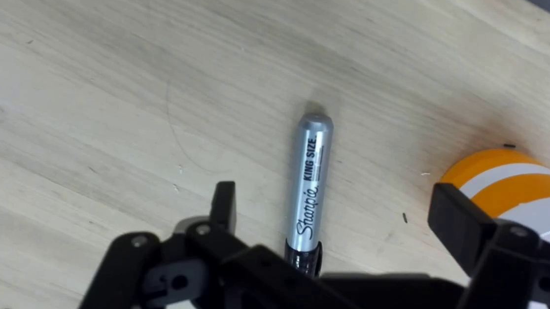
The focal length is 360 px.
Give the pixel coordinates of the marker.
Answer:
(312, 181)

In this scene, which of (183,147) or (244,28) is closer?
(244,28)

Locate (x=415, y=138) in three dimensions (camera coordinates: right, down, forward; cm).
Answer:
(8.6, -1.0, 22.3)

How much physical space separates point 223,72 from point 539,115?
0.185 meters

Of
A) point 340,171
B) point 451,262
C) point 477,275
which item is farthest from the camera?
point 451,262

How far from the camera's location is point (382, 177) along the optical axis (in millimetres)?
236

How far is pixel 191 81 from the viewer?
221 millimetres

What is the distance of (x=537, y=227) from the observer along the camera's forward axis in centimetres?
15.3

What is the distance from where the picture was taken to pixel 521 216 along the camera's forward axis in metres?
0.163

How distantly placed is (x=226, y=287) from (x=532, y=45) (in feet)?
0.670

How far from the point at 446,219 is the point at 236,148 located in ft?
0.437

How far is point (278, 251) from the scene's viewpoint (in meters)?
0.268

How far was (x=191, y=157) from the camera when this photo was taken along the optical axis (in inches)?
9.54

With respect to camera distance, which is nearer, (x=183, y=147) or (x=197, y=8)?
(x=197, y=8)

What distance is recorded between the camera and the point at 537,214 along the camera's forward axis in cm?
15.9

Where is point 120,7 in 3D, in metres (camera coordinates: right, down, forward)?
(-0.089, -0.085, 0.207)

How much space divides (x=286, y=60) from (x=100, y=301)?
0.163 metres

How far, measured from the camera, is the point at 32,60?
224 millimetres
